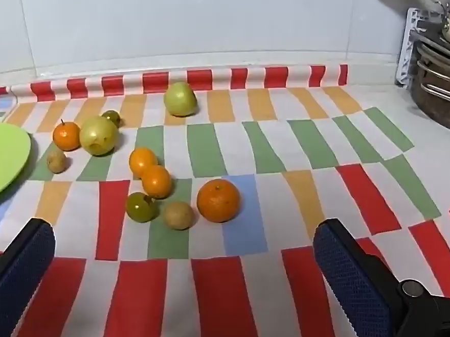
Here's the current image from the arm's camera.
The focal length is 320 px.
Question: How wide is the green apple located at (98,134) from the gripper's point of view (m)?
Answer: 0.047

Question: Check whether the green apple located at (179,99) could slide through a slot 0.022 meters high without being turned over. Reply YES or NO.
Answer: NO.

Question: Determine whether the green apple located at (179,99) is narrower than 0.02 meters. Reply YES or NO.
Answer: NO.

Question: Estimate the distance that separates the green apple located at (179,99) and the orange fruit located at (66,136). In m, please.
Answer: 0.166

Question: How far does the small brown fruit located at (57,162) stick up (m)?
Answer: 0.022

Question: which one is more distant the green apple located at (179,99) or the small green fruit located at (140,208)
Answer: green apple

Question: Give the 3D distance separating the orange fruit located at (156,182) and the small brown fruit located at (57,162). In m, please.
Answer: 0.133

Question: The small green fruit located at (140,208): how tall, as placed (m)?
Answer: 0.023

